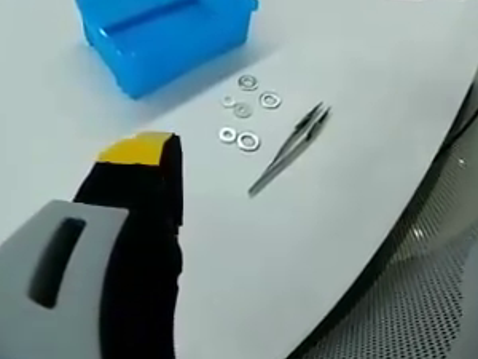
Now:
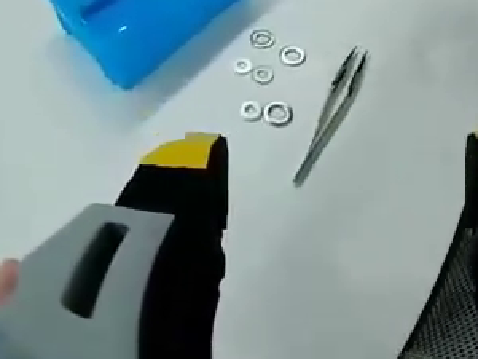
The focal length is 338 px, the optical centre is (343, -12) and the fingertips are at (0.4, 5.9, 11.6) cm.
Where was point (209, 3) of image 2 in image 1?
[211, 45]
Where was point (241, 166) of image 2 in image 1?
[212, 174]
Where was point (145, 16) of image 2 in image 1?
[158, 44]
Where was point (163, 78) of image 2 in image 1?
[164, 97]
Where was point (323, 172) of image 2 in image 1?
[275, 192]
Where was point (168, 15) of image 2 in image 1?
[177, 49]
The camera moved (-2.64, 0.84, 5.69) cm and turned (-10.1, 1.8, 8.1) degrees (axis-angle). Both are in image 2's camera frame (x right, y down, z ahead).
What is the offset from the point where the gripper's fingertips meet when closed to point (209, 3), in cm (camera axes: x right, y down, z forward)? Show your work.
Same point in image 1: (211, 45)
Lens distortion: small
Without the rotation = (211, 45) rotated by (10.1, -1.8, -8.1) degrees = (206, 4)
Disparity in x = 206 − 209 = -3 px, too small to triangulate
Estimated depth ≈ 25.0 cm
Right of the camera ≈ -10.5 cm
Down from the camera ≈ 1.2 cm
Offset = (right, down, depth) − fingertips = (-10.5, 1.2, 25.0) − (0.4, 5.9, 11.6) = (-10.9, -4.7, 13.4) cm
If I closed now, would that point be between the fingertips? no
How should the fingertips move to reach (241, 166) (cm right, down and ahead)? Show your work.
Same point in image 1: (212, 174)
Lens distortion: too large to triangulate
Estimated depth ≈ 16.9 cm
Right of the camera ≈ -5.9 cm
Down from the camera ≈ 10.3 cm
Offset = (right, down, depth) − fingertips = (-5.9, 10.3, 16.9) − (0.4, 5.9, 11.6) = (-6.3, 4.4, 5.3) cm
If I closed now, would that point be between the fingertips? no
